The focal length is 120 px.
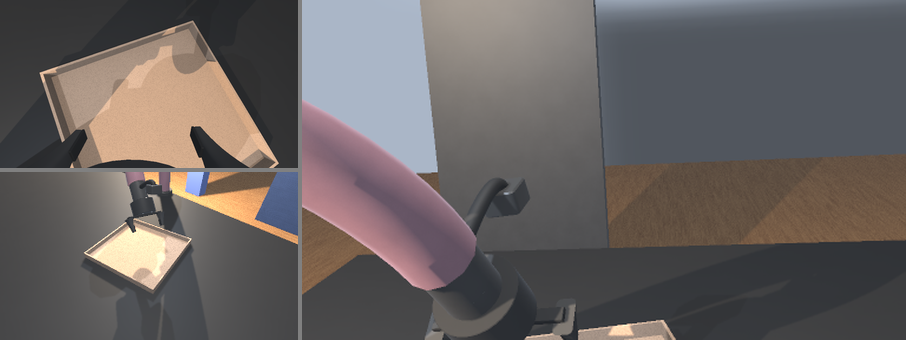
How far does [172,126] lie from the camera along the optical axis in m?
0.18

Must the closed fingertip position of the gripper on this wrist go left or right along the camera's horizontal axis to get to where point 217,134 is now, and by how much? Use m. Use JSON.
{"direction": "right", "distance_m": 0.122}

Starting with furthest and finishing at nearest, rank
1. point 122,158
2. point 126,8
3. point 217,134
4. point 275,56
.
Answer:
point 275,56
point 126,8
point 217,134
point 122,158

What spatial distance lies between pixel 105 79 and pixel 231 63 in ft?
0.78

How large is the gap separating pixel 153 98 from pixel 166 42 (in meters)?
0.11

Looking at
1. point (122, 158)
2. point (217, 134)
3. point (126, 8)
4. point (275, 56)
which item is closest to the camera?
point (122, 158)

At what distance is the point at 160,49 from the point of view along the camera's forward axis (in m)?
0.21

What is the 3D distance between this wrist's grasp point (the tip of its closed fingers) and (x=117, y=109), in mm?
77

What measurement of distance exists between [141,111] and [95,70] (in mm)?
98

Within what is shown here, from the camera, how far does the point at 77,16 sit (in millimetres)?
211

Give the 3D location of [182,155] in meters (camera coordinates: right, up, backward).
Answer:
(0.051, -0.108, -0.177)

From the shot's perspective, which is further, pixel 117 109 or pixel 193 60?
pixel 193 60

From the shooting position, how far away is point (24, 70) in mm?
178

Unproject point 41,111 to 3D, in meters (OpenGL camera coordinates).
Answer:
(-0.155, -0.039, -0.169)

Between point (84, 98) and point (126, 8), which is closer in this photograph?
point (84, 98)

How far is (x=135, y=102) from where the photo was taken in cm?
18.6

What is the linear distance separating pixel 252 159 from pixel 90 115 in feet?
0.86

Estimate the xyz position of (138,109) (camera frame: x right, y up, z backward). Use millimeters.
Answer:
(-16, -39, -184)

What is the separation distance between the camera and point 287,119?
0.22 meters

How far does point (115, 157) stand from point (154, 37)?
19.7 cm

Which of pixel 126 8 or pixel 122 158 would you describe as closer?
pixel 122 158

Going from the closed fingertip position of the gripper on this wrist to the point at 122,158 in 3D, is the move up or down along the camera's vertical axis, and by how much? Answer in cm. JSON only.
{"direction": "down", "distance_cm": 5.8}

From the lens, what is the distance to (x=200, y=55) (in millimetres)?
222

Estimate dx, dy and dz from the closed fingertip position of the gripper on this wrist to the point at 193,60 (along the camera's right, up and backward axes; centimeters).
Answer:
(9.3, 9.0, -10.3)

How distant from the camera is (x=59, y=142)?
0.16m

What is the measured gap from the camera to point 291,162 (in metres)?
0.20

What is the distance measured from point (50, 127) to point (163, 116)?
16.4cm
